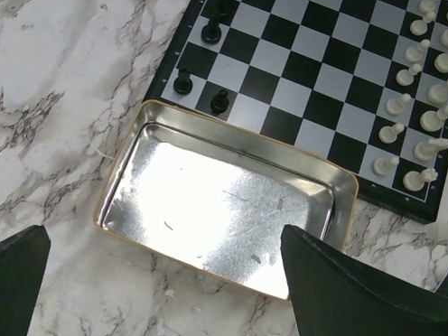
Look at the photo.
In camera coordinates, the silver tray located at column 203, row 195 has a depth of 13.8 inches.
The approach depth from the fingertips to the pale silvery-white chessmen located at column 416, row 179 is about 5.7 inches.
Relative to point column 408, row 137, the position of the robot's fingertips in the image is lower.
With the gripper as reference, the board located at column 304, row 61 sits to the right.
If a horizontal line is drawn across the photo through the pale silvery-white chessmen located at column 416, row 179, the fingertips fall below it.
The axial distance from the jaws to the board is 9.8 inches.
